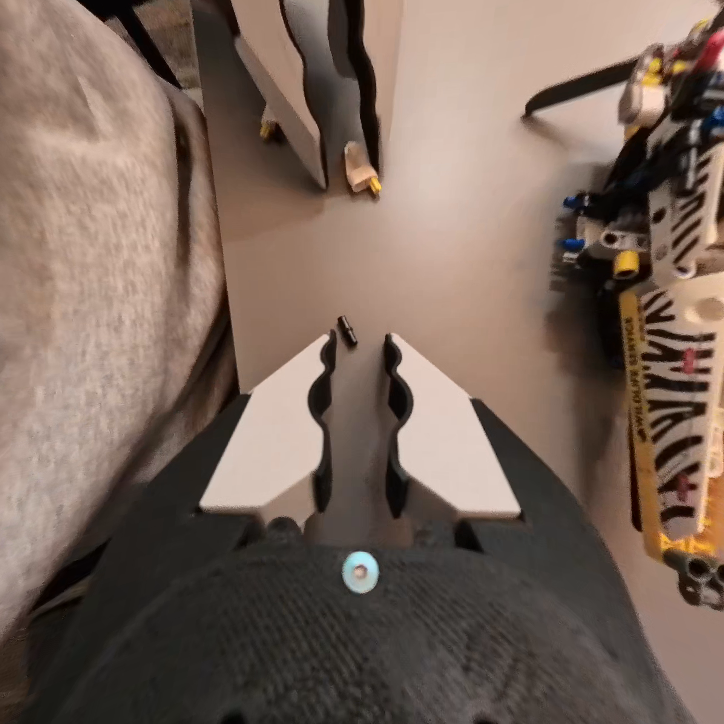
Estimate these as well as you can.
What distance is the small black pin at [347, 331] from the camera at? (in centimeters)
That's 15.5 cm.
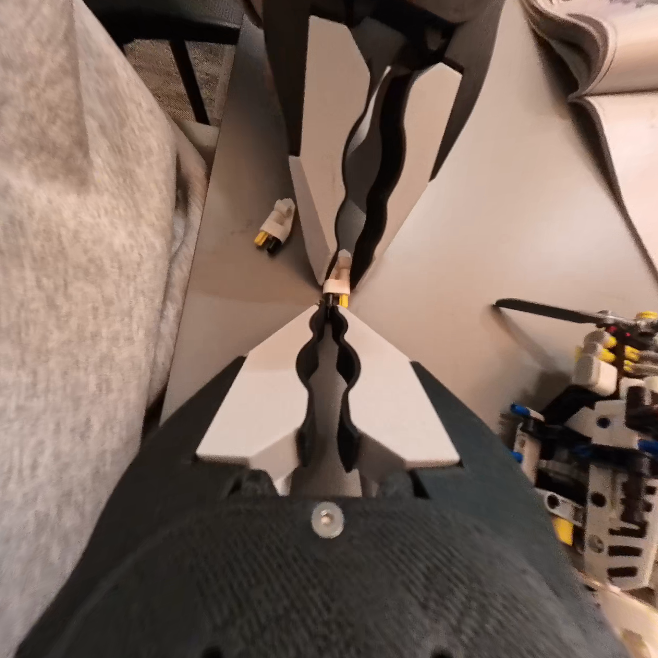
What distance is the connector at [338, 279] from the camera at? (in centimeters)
That's 15.6 cm.
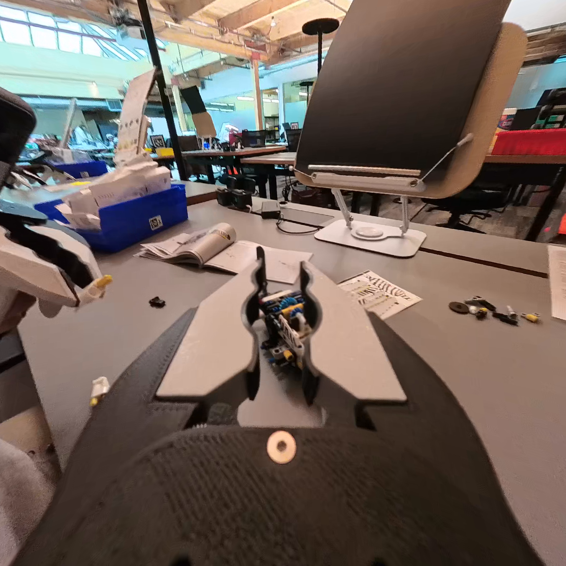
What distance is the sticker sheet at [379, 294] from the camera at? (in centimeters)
That's 36.8 cm.
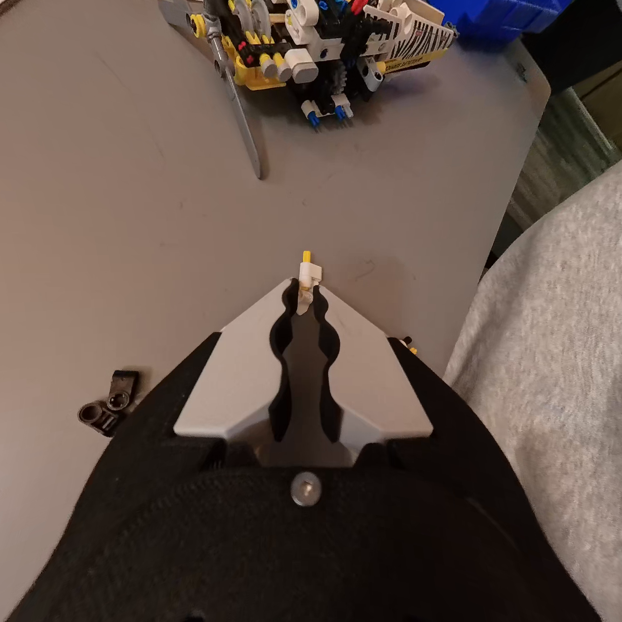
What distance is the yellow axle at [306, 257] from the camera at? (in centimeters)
That's 15.4 cm.
